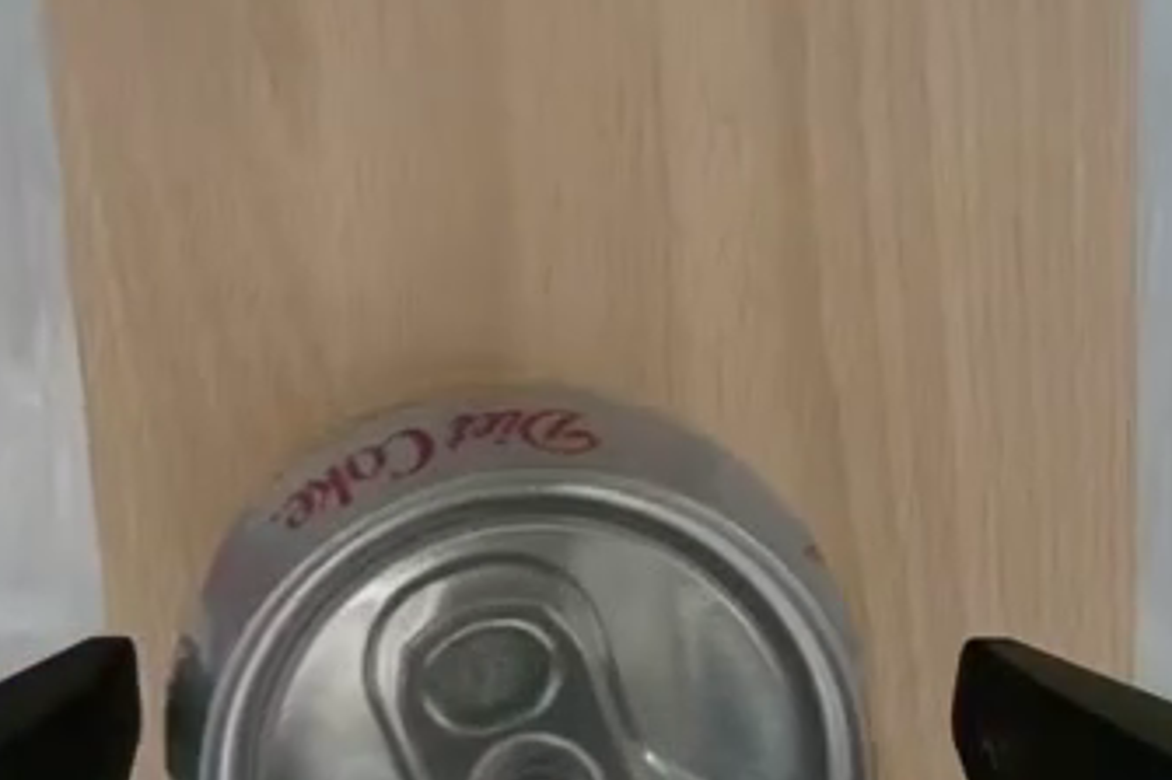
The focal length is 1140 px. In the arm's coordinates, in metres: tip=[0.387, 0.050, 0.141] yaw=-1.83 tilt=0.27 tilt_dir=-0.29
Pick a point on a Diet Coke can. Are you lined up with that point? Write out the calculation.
Diet Coke can: pixel (523, 736)
Where the gripper would land: (538, 686)
Gap right in the picture ≈ -0.002 m
Gap up in the picture ≈ 0.000 m
Picture right, in the arm's axes = (cos(yaw), sin(yaw)) = (cos(-1.83), sin(-1.83)) = (-0.256, -0.967)
Picture up, in the arm's axes = (-sin(yaw), cos(yaw)) = (0.967, -0.256)
Move = gap right * picture right + gap up * picture up = -0.002 * (-0.256, -0.967) + 0.000 * (0.967, -0.256) = (0.001, 0.002) m
New position = tip + move = (0.387, 0.050) + (0.001, 0.002) = (0.388, 0.052) m
Length of the move = sqrt(0.001^2 + 0.002^2) = 0.002 m
Lined up (within 0.02 m)? 0.002 < 0.02, so yes
